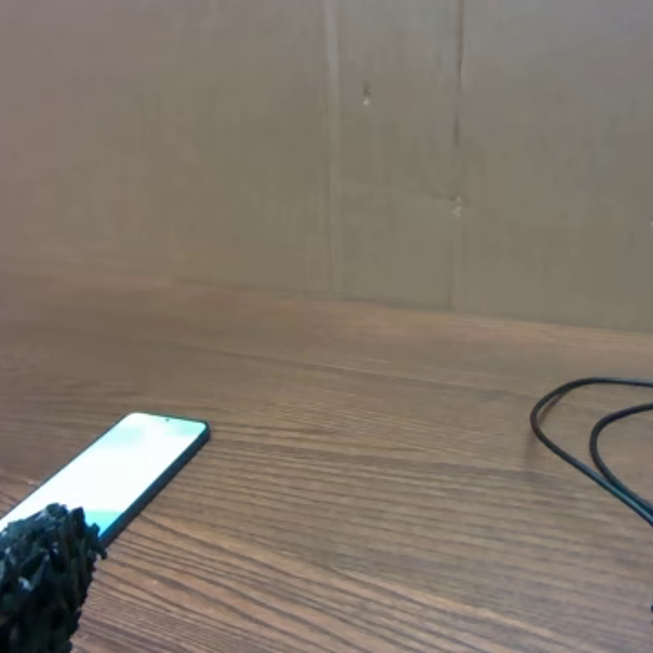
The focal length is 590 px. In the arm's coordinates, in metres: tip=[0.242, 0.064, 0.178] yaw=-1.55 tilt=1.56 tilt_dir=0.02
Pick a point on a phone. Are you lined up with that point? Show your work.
Phone: at (111, 479)
Spot straight below the gripper: below the image
Error right in the image: about -0.188 m
Error up in the image: about 0.241 m
Image right, in the arm's axes = (cos(yaw), sin(yaw)) = (cos(-1.55), sin(-1.55)) = (0.021, -1.000)
Image up, in the arm's axes = (-sin(yaw), cos(yaw)) = (1.000, 0.021)
Move = error right * image right + error up * image up = -0.188 * (0.021, -1.000) + 0.241 * (1.000, 0.021) = (0.237, 0.193) m
Goal = tip + move = (0.242, 0.064) + (0.237, 0.193) = (0.479, 0.257) m
Length of the move = sqrt(0.237^2 + 0.193^2) = 0.306 m
Lined up (within 0.02 m)? 0.306 >= 0.02, so no
